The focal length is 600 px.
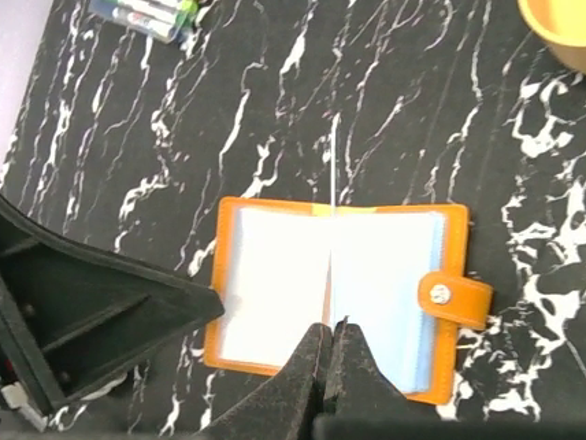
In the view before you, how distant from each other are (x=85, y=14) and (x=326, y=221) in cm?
40.0

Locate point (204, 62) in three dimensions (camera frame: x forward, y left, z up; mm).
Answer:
(483, 67, 122)

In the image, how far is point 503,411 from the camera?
270mm

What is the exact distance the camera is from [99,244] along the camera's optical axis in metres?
0.529

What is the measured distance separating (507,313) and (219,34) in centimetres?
31.6

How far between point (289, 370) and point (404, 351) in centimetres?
20.7

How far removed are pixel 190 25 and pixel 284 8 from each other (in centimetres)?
10.2

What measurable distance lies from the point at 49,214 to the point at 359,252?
1.229ft

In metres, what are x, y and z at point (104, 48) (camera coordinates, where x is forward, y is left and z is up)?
(0.589, 0.172, 0.158)

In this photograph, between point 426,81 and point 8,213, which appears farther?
point 426,81

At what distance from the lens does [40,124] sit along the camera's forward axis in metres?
0.645

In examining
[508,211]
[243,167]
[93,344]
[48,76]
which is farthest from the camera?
[48,76]

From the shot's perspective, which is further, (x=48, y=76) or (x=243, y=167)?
(x=48, y=76)

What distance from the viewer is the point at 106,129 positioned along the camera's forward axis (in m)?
0.559

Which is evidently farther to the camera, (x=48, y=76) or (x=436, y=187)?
(x=48, y=76)

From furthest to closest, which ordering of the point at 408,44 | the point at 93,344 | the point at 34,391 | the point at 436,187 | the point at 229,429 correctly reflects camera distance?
1. the point at 408,44
2. the point at 436,187
3. the point at 93,344
4. the point at 34,391
5. the point at 229,429

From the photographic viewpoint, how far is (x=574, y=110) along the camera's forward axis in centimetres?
28.0

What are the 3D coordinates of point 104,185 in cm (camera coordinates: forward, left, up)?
(54.3, 16.2, 2.9)

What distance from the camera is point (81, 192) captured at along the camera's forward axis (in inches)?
22.28

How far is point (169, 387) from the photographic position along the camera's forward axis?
1.425 feet

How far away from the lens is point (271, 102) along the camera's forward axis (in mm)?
423

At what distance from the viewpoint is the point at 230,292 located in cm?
40.0

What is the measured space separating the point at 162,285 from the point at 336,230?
12.1 cm
